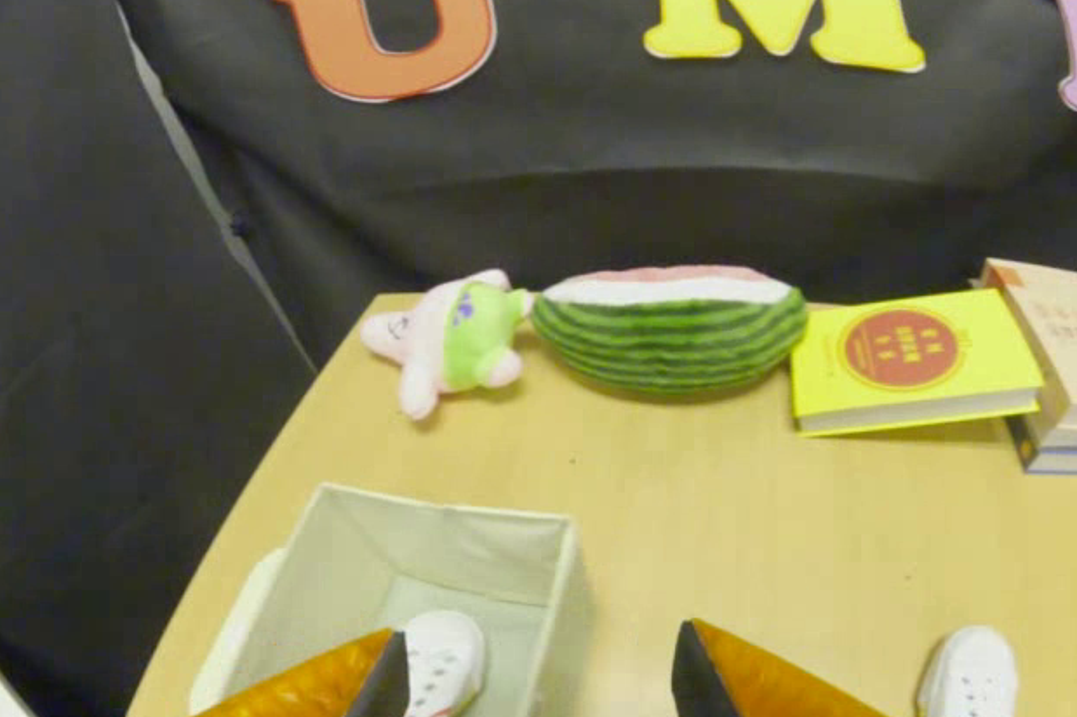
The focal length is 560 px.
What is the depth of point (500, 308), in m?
0.592
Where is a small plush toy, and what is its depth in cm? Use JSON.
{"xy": [446, 341], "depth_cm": 59.3}
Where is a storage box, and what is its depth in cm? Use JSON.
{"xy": [383, 559], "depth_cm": 44.2}
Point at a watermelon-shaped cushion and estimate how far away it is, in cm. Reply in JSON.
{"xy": [677, 328], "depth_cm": 51.4}
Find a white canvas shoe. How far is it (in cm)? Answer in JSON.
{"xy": [971, 684], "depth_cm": 28.1}
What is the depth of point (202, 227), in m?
0.761
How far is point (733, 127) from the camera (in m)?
0.548
